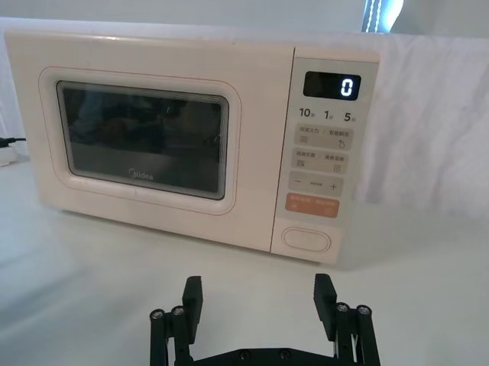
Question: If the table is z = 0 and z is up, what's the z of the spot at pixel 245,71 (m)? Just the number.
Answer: 0.224

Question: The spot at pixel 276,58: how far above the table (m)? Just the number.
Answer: 0.239

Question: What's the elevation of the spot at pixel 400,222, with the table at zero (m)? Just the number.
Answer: 0.000

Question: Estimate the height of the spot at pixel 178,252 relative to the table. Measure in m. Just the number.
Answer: 0.000

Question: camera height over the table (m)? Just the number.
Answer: 0.239

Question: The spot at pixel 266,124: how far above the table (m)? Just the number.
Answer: 0.172

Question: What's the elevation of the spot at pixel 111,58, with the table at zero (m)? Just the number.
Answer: 0.225

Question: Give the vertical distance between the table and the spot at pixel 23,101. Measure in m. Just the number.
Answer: 0.163

